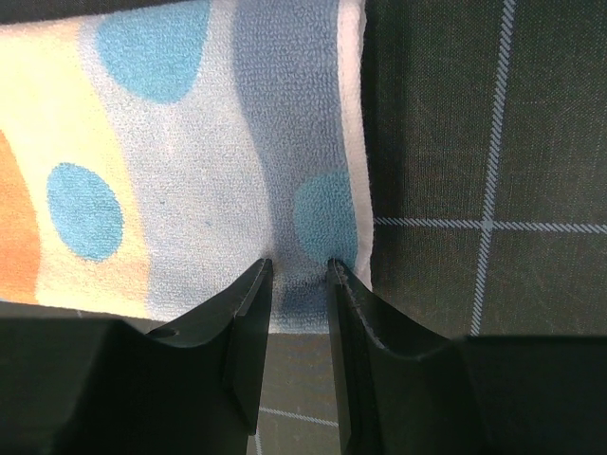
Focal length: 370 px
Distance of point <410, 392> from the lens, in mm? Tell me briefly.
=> In this image, the depth of point <410, 392> is roughly 49 mm.
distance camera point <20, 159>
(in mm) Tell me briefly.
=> The camera sees point <20, 159> at a depth of 168 mm.
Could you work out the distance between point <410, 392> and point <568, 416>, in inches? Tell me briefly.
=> Point <410, 392> and point <568, 416> are 0.9 in apart.
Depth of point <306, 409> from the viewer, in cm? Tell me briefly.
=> Point <306, 409> sits 18.7 cm from the camera.
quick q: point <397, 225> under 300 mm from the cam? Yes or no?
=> yes
